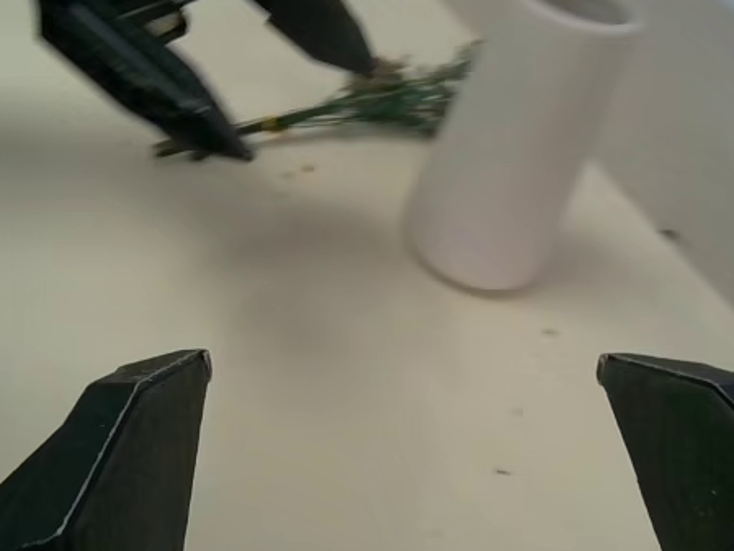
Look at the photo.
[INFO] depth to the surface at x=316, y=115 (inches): 16.0
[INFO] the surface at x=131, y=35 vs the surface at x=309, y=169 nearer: surface at x=131, y=35
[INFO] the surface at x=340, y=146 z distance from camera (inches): 15.9
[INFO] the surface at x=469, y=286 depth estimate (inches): 13.7
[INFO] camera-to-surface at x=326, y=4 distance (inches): 10.5
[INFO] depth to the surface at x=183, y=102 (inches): 8.0
